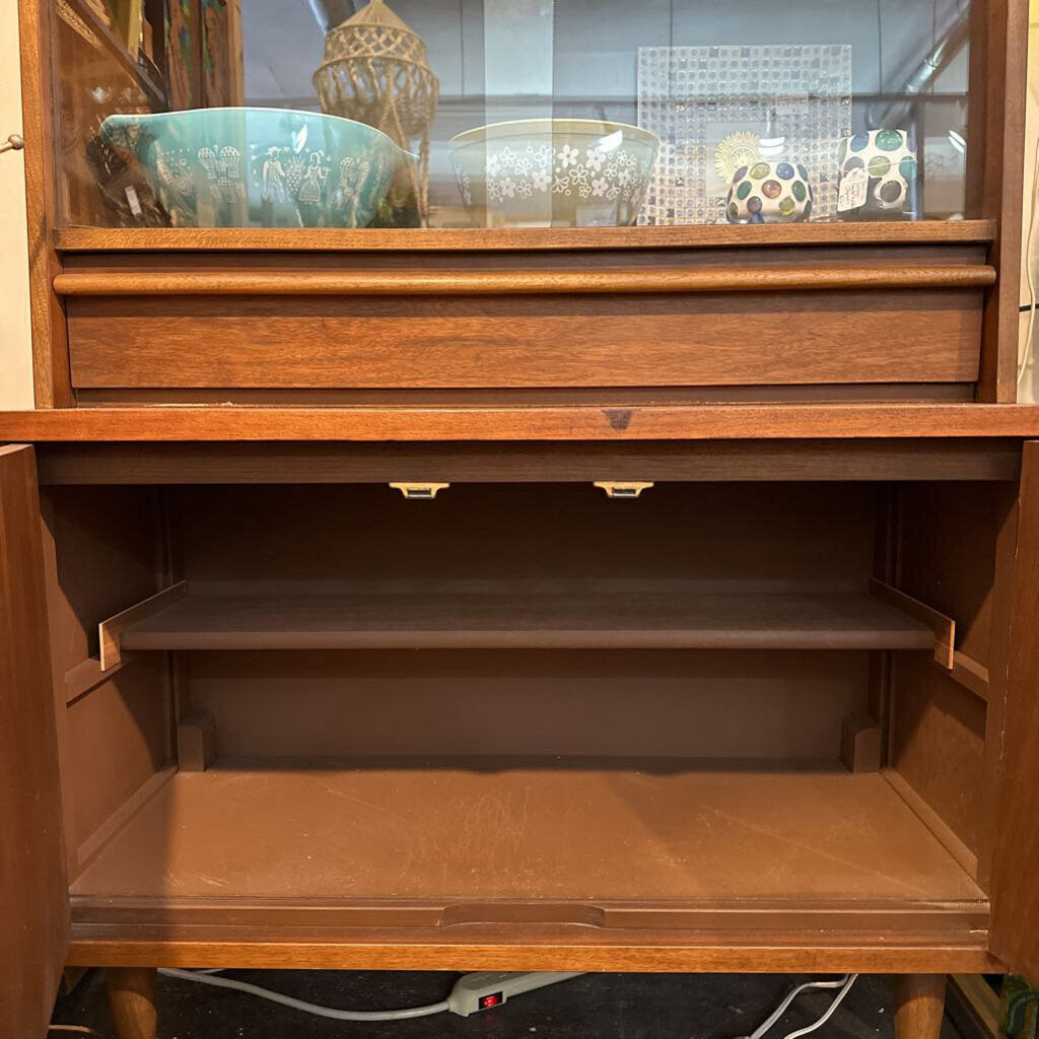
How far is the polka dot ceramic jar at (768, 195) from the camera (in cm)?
89.5
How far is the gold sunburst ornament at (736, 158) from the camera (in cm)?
91.4
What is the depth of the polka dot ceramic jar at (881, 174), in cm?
88.8
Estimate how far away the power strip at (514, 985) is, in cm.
105.6
